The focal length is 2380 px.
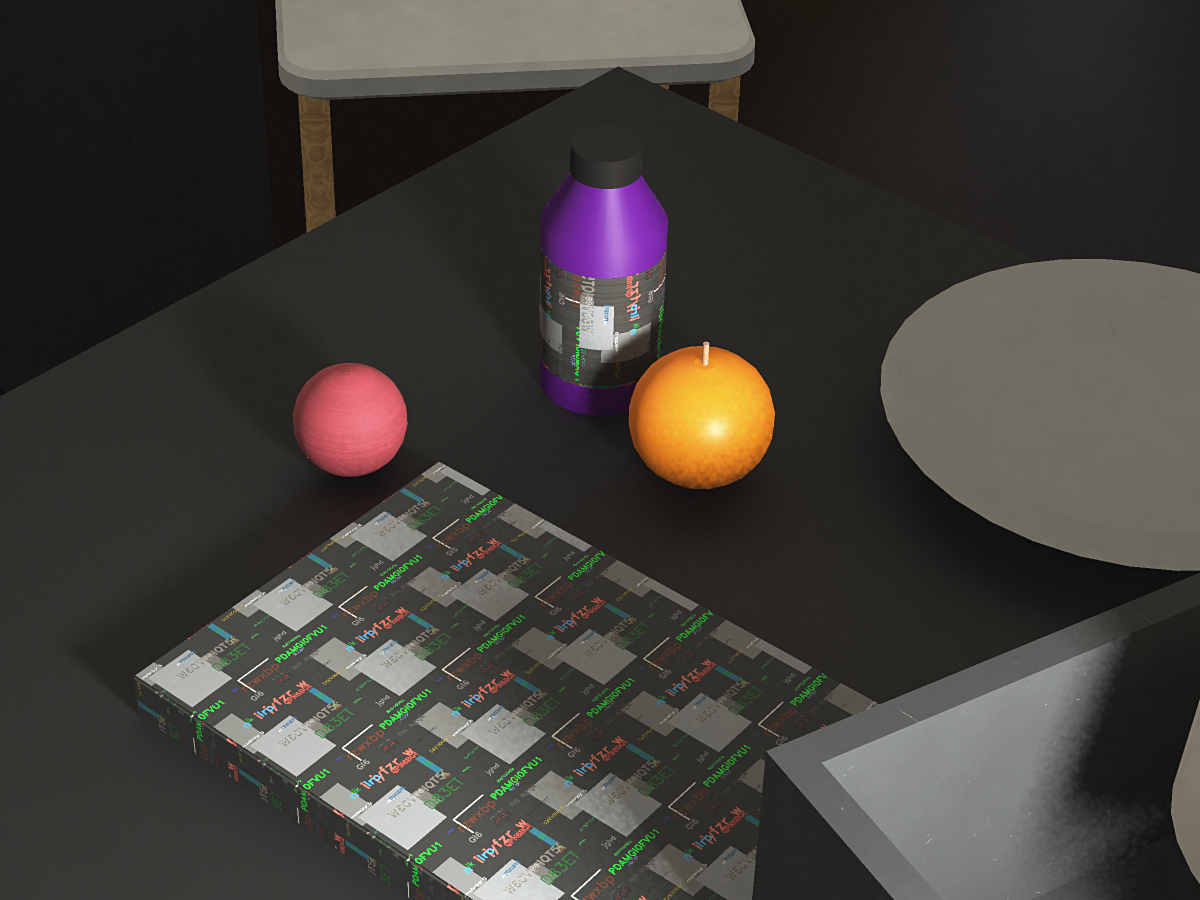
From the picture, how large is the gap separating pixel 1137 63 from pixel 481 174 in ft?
6.907

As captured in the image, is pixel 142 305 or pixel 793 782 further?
pixel 142 305

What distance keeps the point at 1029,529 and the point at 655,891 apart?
245 millimetres

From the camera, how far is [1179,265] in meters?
2.751

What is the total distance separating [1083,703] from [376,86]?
1477mm

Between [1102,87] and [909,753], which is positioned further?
[1102,87]

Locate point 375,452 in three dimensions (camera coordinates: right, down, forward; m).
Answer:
(-0.093, 0.001, 0.982)

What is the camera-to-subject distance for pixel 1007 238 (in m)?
2.787

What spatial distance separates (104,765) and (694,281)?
0.392 m

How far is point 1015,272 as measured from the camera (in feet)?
3.595

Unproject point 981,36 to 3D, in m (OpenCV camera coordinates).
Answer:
(0.508, -0.550, 3.170)

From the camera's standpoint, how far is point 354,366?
3.242ft

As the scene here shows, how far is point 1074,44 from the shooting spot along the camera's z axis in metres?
3.159

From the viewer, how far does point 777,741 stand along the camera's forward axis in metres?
0.861

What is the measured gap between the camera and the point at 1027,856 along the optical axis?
0.809m

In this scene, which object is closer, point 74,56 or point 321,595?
point 321,595

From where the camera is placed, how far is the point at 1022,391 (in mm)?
1057
